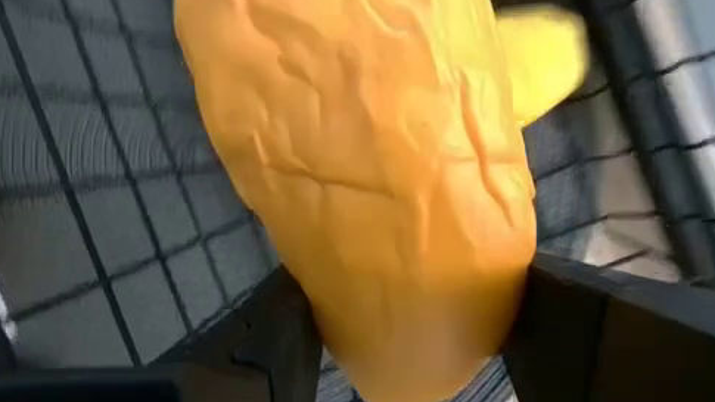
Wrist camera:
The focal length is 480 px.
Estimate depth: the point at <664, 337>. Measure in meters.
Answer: approx. 0.054 meters
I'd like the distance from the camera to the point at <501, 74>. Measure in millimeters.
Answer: approx. 81 millimeters
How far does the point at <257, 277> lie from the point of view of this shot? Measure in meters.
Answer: approx. 0.229 meters
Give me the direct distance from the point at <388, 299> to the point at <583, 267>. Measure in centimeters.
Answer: approx. 3.3 centimeters
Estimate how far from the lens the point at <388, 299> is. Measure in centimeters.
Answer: approx. 8.1 centimeters
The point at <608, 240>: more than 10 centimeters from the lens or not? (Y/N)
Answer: Y
